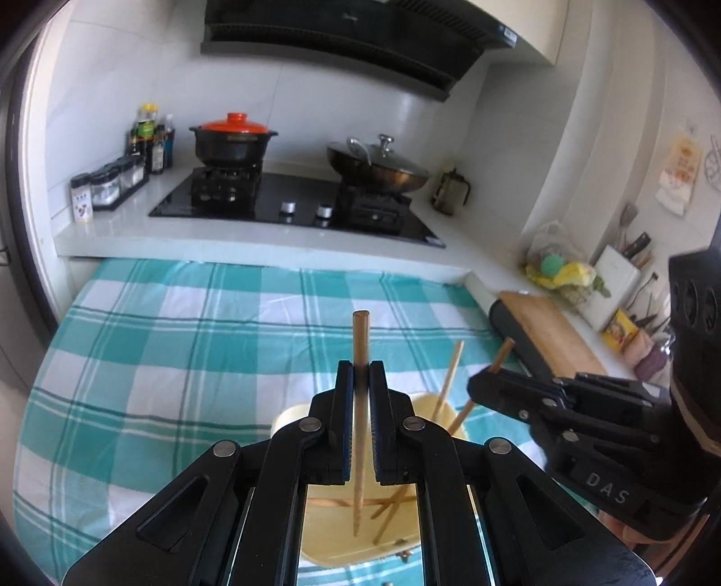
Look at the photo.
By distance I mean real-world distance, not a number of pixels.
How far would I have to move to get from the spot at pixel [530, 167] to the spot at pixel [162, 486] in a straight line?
42.6 in.
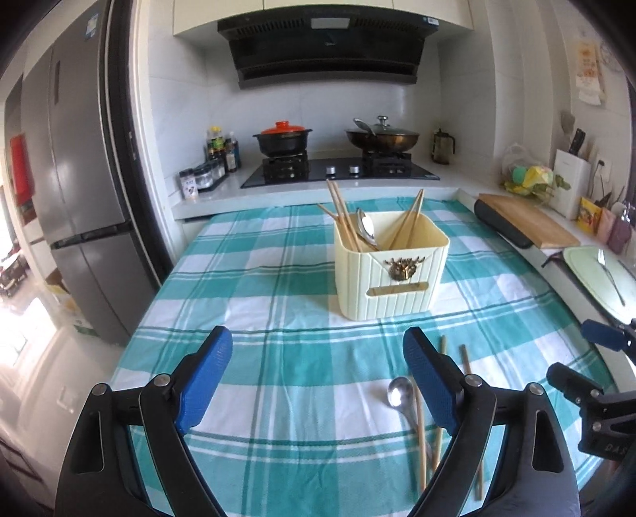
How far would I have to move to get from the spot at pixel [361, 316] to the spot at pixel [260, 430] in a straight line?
8.5 in.
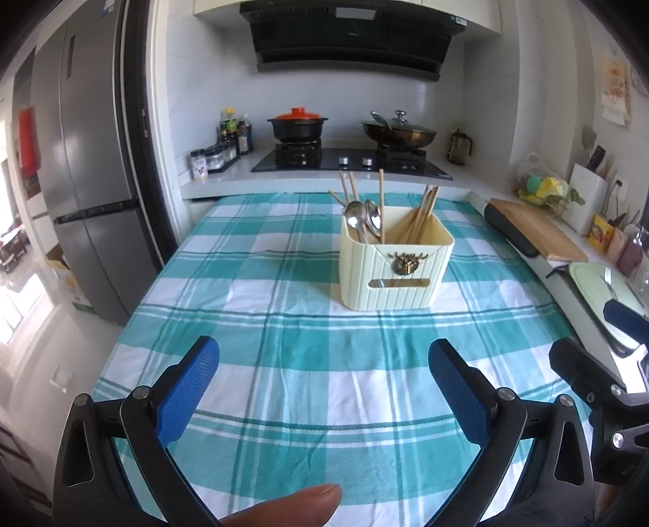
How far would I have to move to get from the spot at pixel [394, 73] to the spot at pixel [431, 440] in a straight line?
54.9 in.
